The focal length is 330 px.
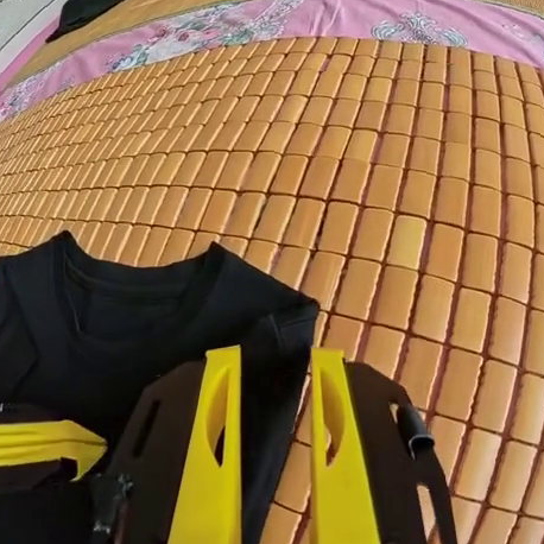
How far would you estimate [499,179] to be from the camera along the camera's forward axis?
8.40 inches

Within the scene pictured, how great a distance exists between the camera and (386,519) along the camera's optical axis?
0.05m

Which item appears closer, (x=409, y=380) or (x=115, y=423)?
(x=409, y=380)

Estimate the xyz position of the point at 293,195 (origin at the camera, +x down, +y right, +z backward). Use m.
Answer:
(-0.059, 0.016, -0.256)

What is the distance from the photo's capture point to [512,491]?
12.9 centimetres

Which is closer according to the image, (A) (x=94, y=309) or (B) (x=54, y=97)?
(A) (x=94, y=309)

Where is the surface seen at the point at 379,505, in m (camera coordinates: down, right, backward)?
(0.048, 0.023, -0.056)

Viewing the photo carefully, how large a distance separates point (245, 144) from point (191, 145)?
5.9cm

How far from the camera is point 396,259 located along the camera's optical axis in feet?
0.69

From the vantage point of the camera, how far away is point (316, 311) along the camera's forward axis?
0.21m

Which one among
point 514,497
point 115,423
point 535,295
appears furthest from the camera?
point 115,423

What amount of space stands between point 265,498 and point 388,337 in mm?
121

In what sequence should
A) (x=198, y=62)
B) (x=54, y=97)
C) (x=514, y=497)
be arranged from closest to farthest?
(x=514, y=497)
(x=198, y=62)
(x=54, y=97)

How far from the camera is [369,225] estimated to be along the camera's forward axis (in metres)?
0.23

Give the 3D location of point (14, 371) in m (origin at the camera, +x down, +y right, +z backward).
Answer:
(0.085, -0.263, -0.269)

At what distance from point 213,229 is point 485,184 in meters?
0.21

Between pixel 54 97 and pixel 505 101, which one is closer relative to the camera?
pixel 505 101

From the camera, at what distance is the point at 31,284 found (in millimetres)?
312

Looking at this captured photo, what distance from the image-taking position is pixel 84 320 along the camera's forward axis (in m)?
0.27

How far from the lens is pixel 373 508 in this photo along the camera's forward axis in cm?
5.5

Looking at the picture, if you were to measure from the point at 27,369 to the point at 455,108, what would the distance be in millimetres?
458

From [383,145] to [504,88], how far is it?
152 millimetres

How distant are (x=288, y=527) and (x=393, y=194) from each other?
23.2 cm
